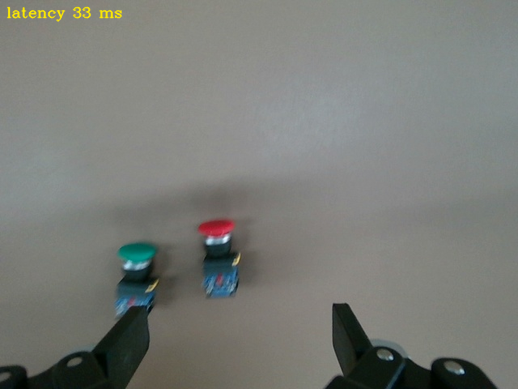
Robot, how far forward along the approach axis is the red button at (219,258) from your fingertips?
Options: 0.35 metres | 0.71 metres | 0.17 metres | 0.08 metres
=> 0.17 metres
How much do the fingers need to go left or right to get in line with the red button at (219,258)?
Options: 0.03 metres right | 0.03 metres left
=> 0.03 metres left
